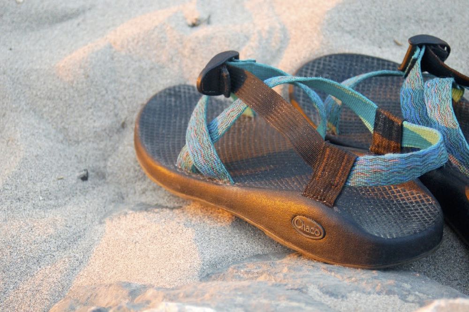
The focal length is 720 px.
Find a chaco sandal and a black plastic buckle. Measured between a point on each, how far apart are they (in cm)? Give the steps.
Chaco sandal: pixel (291, 166), depth ≈ 56.3 cm
Black plastic buckle: pixel (425, 42), depth ≈ 60.0 cm
Difference in the image plane ≈ 15.5 cm
Depth difference = 60.0 − 56.3 = 3.7 cm
Straight-line distance = √(difference in the image plane² + depth difference²) = √(15.5² + 3.7²) = 15.9 cm
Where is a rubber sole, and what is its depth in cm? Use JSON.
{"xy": [284, 193], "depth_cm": 52.2}
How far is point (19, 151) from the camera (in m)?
0.617
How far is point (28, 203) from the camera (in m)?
0.577
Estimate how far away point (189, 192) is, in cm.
57.3
